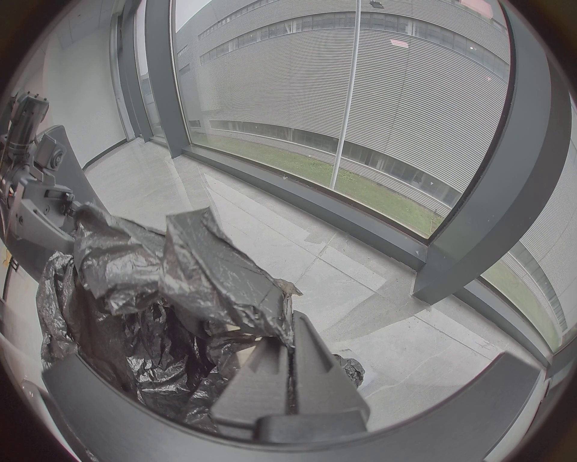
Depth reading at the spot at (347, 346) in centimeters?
23.6 cm
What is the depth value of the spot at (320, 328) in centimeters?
26.1 cm
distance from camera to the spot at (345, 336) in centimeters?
24.8 cm
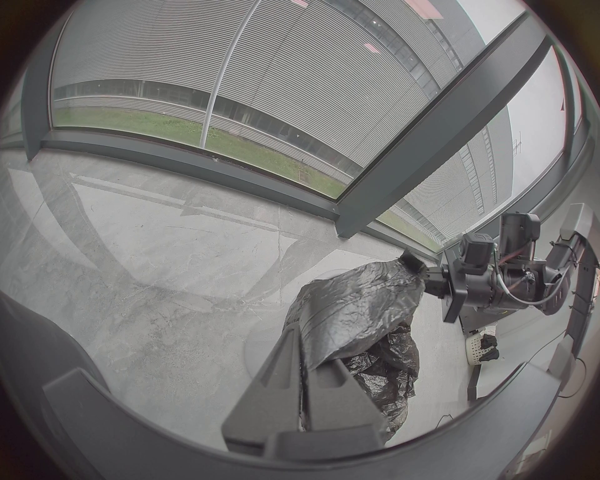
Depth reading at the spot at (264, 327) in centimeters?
34.4 cm
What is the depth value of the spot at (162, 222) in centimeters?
32.8 cm
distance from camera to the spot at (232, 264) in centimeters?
38.2 cm
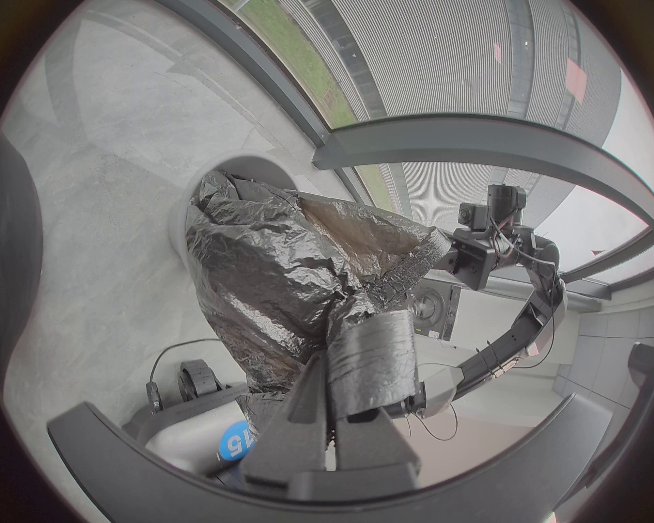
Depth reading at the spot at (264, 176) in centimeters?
25.9 cm
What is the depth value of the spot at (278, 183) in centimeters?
27.3 cm
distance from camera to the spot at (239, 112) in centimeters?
36.6 cm
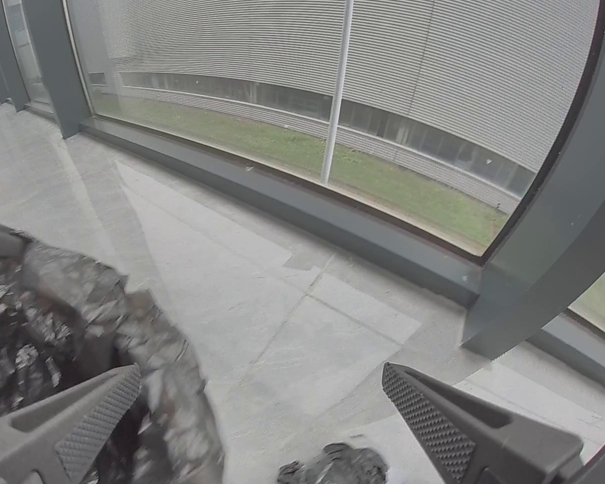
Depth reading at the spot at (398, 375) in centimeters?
8.7 cm
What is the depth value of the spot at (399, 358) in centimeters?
33.5 cm
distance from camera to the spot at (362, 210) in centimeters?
50.7 cm
